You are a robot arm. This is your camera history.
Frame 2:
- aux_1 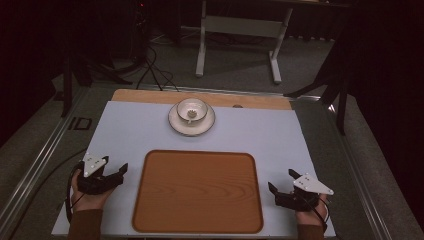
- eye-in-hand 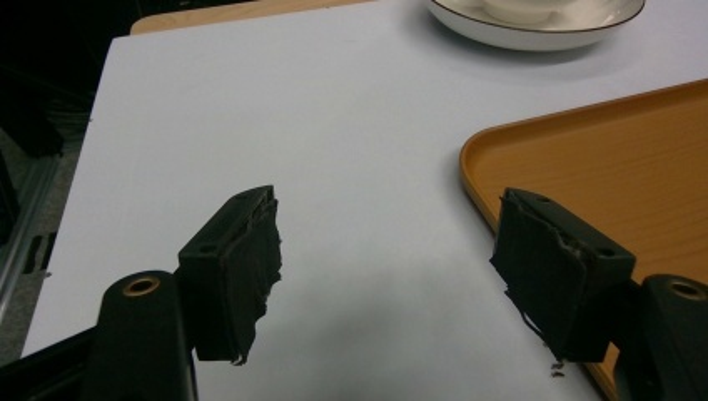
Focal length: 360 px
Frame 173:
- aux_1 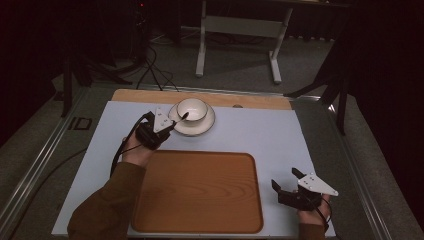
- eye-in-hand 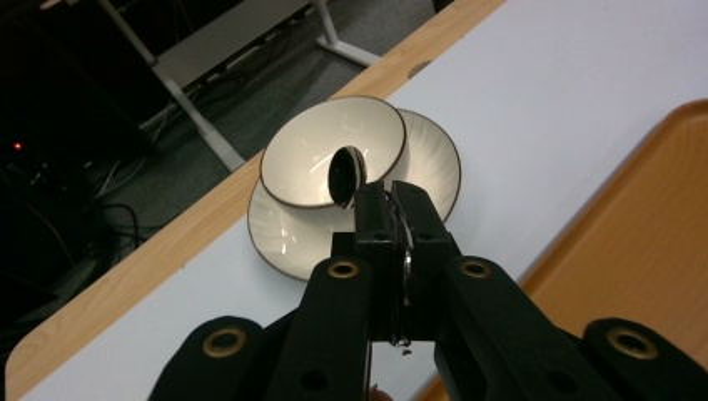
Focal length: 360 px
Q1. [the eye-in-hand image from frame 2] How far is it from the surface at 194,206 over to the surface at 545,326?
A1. 175 mm

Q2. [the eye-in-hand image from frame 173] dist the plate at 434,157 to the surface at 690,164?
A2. 173 mm

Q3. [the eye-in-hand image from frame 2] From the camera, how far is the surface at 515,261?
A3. 92 mm

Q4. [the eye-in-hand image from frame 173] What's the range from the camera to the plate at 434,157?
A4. 303 mm

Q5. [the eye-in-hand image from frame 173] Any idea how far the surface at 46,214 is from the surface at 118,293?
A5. 1065 mm

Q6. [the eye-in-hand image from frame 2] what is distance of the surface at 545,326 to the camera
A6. 81 mm

